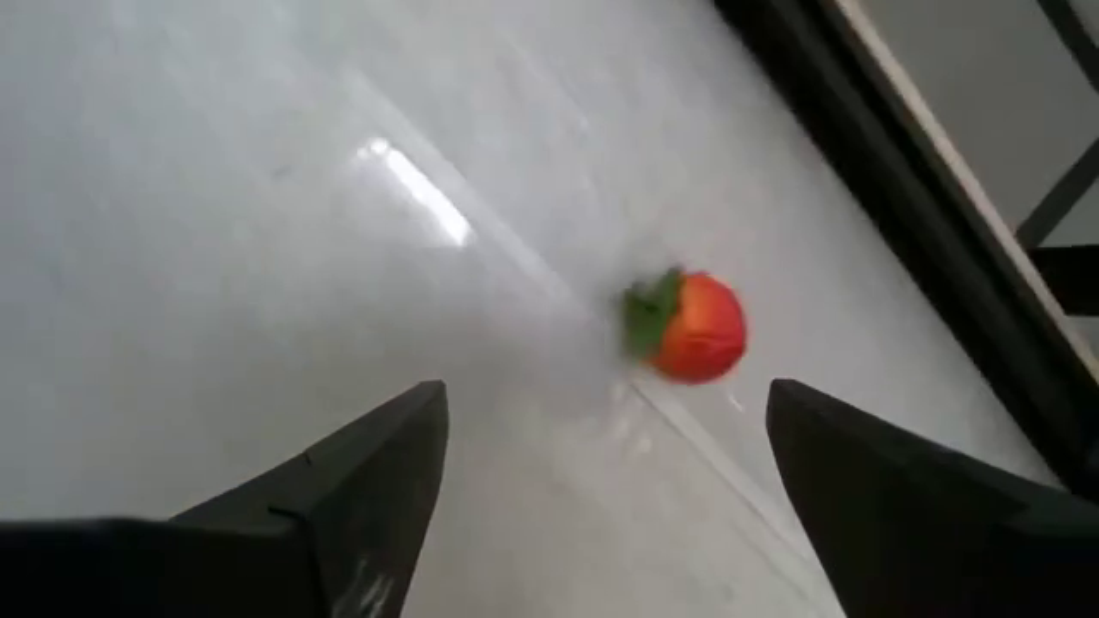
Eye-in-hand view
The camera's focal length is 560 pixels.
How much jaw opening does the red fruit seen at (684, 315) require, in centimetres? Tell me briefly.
3.6 centimetres
